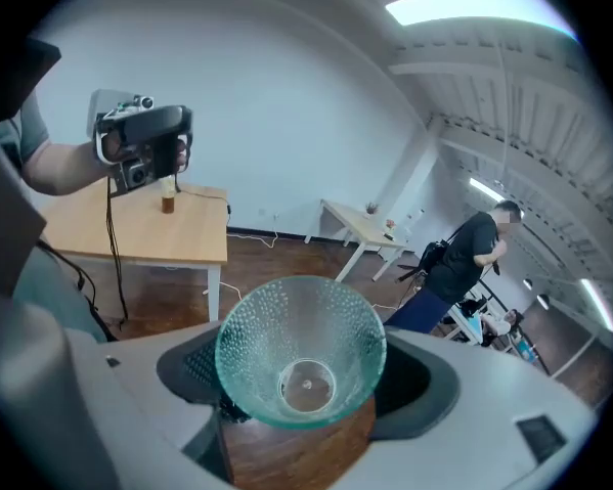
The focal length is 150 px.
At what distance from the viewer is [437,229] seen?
4.177 m

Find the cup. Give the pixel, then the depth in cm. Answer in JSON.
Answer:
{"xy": [303, 351], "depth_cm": 9.1}

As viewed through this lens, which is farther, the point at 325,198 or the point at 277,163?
the point at 325,198

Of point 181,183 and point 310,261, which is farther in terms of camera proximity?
point 310,261

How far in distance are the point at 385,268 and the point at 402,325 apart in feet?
3.902

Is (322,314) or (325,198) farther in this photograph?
(325,198)

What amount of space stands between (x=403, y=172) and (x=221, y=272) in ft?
9.837

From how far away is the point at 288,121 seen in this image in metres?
1.333

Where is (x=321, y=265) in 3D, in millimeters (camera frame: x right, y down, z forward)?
(207, 275, 2053)

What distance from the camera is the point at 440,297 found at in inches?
34.69

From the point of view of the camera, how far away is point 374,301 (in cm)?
184.6

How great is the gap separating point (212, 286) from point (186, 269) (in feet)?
2.942

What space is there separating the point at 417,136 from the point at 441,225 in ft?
11.623

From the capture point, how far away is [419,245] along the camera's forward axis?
4.250 m

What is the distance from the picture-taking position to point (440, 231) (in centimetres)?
439.3

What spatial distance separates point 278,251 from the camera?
6.365 feet

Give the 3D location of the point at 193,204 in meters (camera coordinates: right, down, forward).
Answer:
(-0.617, -0.230, 0.720)

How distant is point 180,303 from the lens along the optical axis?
0.928m
